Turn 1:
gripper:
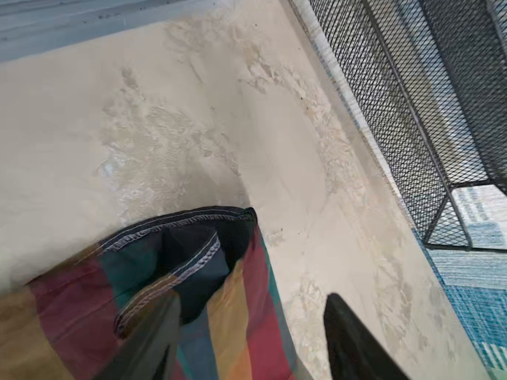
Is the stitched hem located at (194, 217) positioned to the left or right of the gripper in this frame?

For the stitched hem located at (194, 217), it's left.

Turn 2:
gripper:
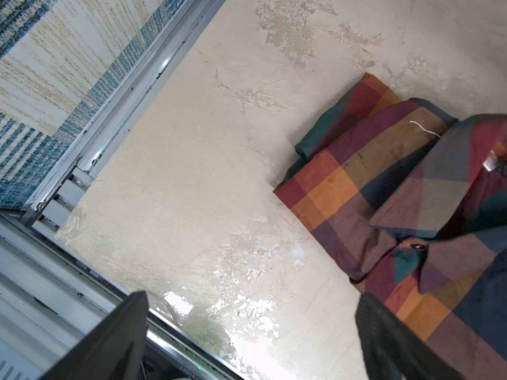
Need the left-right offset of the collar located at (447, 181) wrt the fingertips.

My estimate is 21.8cm right.

